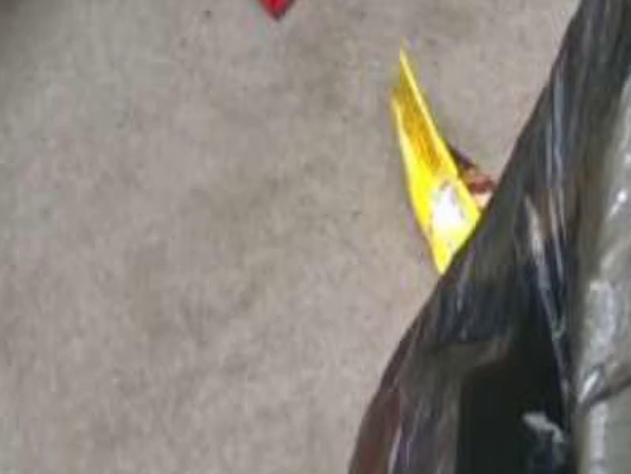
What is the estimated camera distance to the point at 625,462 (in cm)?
8.5

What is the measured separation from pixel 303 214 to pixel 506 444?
48.4 centimetres

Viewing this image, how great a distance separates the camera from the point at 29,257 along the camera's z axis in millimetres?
610

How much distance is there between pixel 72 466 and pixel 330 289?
0.597ft

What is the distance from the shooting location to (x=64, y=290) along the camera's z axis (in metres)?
0.587

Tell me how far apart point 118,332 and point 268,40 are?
0.259m

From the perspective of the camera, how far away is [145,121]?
681 mm

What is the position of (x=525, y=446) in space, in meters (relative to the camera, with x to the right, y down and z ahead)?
(0.032, 0.024, 0.113)

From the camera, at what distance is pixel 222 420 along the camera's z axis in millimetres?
503

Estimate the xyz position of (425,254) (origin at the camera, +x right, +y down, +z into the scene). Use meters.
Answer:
(0.080, 0.009, 0.553)

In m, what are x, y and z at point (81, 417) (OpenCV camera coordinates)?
(-0.143, 0.087, 0.521)

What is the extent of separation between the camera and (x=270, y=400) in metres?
0.504

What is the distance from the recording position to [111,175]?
65.0 cm

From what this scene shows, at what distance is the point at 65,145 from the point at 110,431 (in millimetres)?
230

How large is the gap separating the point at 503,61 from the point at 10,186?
39.9cm

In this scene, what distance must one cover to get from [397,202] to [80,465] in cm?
25.4

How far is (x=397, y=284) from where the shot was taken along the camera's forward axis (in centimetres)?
54.2

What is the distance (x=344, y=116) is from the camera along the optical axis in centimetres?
65.0
